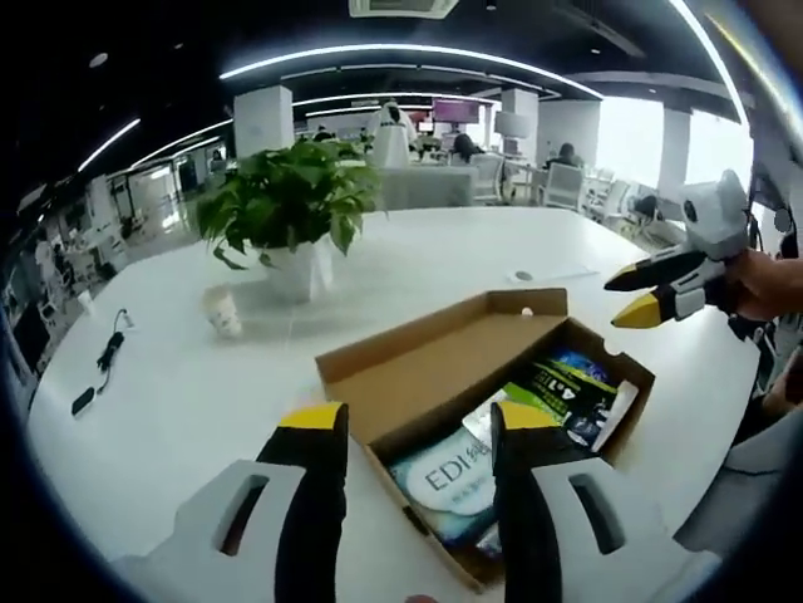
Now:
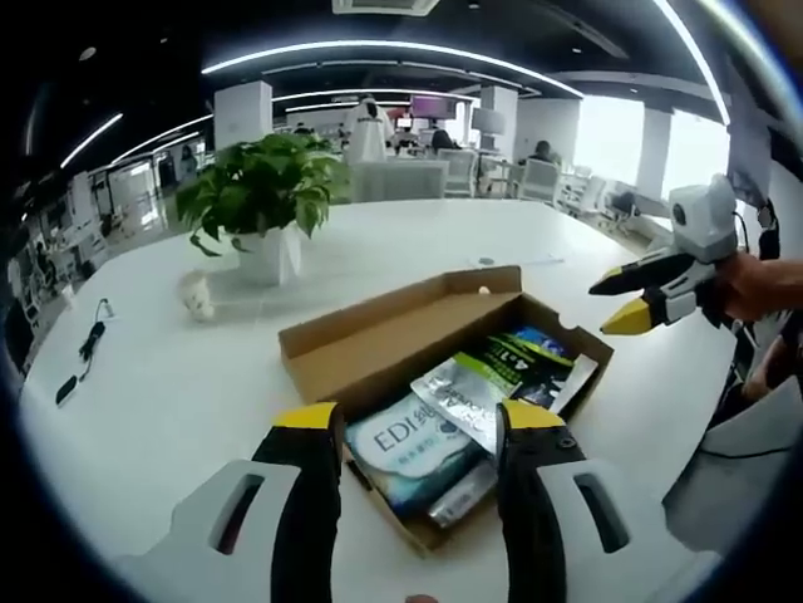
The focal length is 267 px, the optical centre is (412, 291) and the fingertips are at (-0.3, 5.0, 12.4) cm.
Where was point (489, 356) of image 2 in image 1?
[538, 385]
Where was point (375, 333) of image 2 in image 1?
[417, 358]
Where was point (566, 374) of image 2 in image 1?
[610, 403]
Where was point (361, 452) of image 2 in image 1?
[413, 492]
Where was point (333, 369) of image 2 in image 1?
[376, 398]
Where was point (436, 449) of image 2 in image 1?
[488, 486]
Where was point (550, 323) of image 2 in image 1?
[594, 348]
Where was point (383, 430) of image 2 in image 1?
[435, 469]
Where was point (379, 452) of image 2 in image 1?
[431, 492]
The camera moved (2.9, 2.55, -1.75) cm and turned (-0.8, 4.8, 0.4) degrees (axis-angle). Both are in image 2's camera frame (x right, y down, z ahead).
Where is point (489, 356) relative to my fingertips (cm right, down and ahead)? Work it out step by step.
Match in image 1: (538, 385)
Lens distortion: too large to triangulate
Estimated depth ≈ 28.2 cm
Right of the camera ≈ 8.6 cm
Down from the camera ≈ 7.2 cm
From the fingertips = (right, down, depth) - fingertips = (8.6, 7.2, 28.2) - (-0.3, 5.0, 12.4) = (8.9, 2.2, 15.8) cm
Between the fingers? no
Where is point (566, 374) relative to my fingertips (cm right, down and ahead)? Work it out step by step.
Match in image 1: (610, 403)
Lens distortion: too large to triangulate
Estimated depth ≈ 25.1 cm
Right of the camera ≈ 17.1 cm
Down from the camera ≈ 9.3 cm
From the fingertips = (right, down, depth) - fingertips = (17.1, 9.3, 25.1) - (-0.3, 5.0, 12.4) = (17.4, 4.3, 12.7) cm
Between the fingers? no
